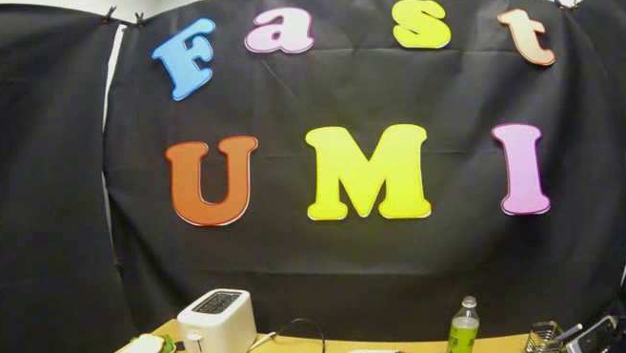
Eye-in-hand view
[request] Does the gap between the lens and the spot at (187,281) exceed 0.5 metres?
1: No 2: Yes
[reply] 2
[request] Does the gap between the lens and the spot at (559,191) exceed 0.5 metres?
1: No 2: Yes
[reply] 2
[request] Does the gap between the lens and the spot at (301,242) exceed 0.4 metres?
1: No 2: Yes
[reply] 2
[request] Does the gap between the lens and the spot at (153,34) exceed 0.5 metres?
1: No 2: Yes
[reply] 2
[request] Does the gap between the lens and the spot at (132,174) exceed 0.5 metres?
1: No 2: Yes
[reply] 2
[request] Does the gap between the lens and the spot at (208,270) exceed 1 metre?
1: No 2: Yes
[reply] 1
